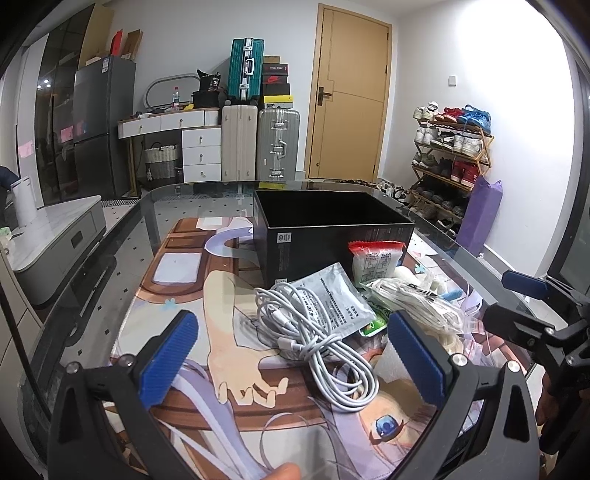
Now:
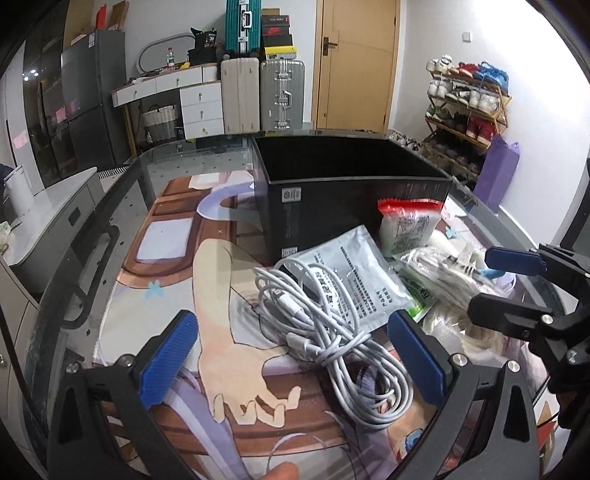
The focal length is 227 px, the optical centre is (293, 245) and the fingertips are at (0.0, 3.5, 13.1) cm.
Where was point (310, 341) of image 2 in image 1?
[296, 342]
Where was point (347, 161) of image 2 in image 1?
[330, 212]
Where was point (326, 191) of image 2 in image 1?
[311, 235]
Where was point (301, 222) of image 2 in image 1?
[291, 259]
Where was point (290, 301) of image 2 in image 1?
[281, 315]
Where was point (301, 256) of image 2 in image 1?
[290, 284]
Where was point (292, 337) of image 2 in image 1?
[282, 340]
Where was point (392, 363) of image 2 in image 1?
[360, 361]
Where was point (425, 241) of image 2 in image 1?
[390, 274]
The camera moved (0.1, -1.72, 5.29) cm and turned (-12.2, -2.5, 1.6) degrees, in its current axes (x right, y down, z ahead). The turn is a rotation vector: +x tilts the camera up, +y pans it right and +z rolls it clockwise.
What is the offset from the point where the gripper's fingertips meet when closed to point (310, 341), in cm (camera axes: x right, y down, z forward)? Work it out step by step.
In image 1: (296, 342)
Lens distortion: small
With the camera's turn undone = (296, 342) rotated by (12.2, 2.5, -1.6) degrees = (307, 289)
Disparity in y = 289 − 341 = -52 px
Pixels from centre = 289 − 245 = 44 px
Depth = (focal length × move down − pixels from centre × move ahead) ÷ disparity = (227 × (-1.72) − 44 × 5.29) ÷ (-52) = (-390.44 − 232.76) ÷ (-52) = -623.2 ÷ (-52) = 12.0 cm
Right of the camera ≈ 0.9 cm
Down from the camera ≈ 5.4 cm
From the fingertips = (right, down, depth) − fingertips = (0.9, 5.4, 12.0) − (0.0, 3.5, 13.1) = (0.9, 1.9, -1.1) cm
Between the fingers? maybe
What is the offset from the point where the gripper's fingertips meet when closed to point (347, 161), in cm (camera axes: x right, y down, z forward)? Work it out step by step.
In image 1: (330, 212)
Lens distortion: small
With the camera's turn undone = (330, 212) rotated by (12.2, 2.5, -1.6) degrees = (341, 158)
Disparity in x = 341 − 347 = -6 px, too small to triangulate
Depth by eye ≈ 25.0 cm
Right of the camera ≈ 6.4 cm
Down from the camera ≈ -9.9 cm
From the fingertips = (right, down, depth) − fingertips = (6.4, -9.9, 25.0) − (0.0, 3.5, 13.1) = (6.4, -13.4, 11.9) cm
Between the fingers? no
